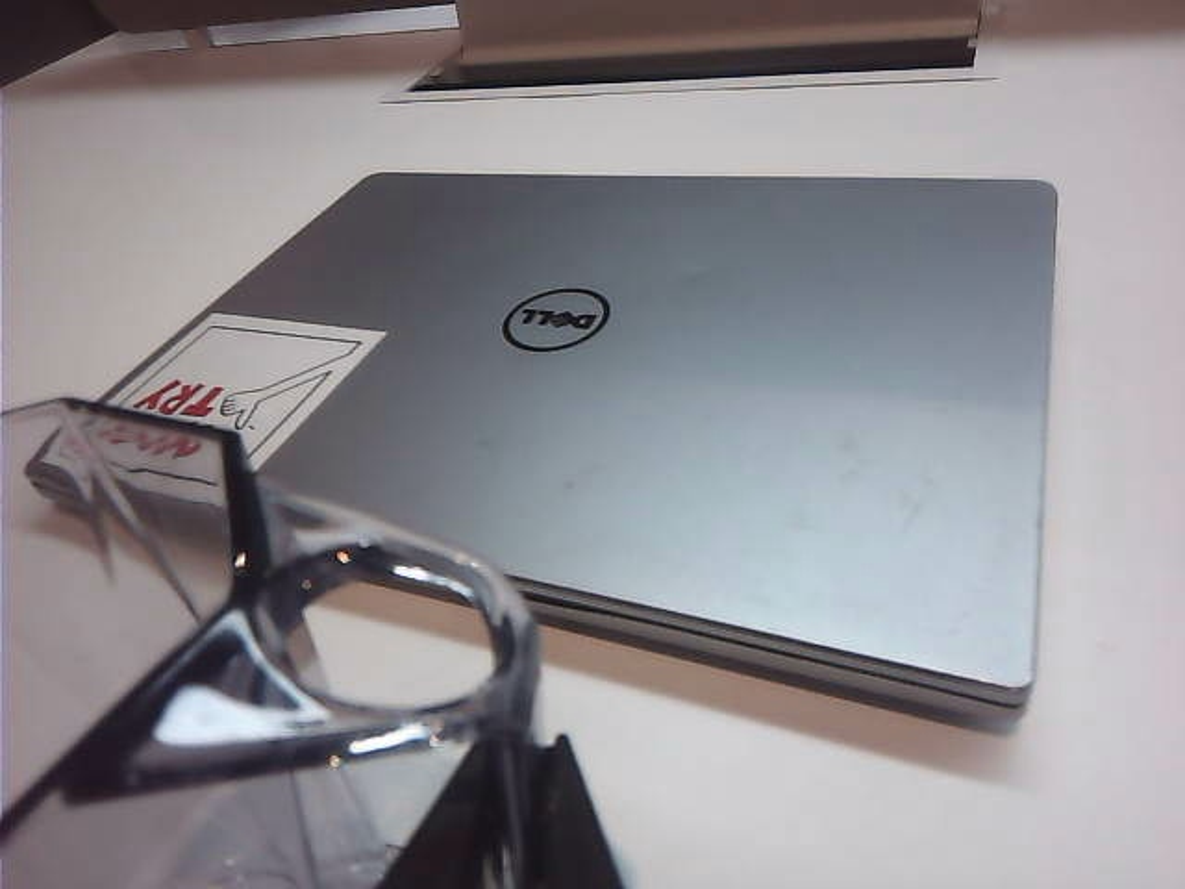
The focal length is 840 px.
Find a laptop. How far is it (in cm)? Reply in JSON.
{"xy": [730, 412], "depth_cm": 25.4}
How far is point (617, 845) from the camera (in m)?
0.184
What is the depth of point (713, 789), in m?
0.190
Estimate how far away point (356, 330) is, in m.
0.326
